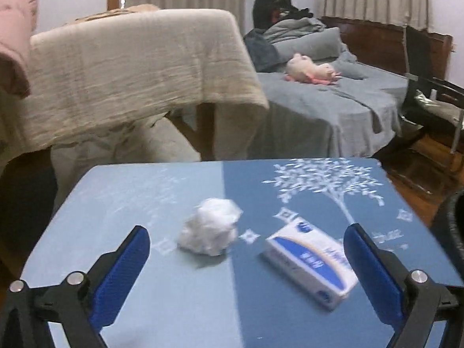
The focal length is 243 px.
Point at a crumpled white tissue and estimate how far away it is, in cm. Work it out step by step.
Pixel: (210, 231)
Edges: (191, 214), (232, 242)
Apparent size = √((232 - 191)² + (242 - 214)²) = 50 px
True size ≈ 5.0 cm
Distance = focal length · true size / apparent size = 243 · 5.0 / 50 = 24.3 cm
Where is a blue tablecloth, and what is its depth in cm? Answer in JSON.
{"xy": [183, 322], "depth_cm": 18.5}
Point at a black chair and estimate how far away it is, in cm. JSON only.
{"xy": [440, 109], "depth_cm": 101.4}
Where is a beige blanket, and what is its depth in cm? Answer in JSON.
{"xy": [136, 74], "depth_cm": 52.6}
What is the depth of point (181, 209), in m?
0.33
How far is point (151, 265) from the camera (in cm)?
24.2
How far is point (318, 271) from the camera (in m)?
0.21
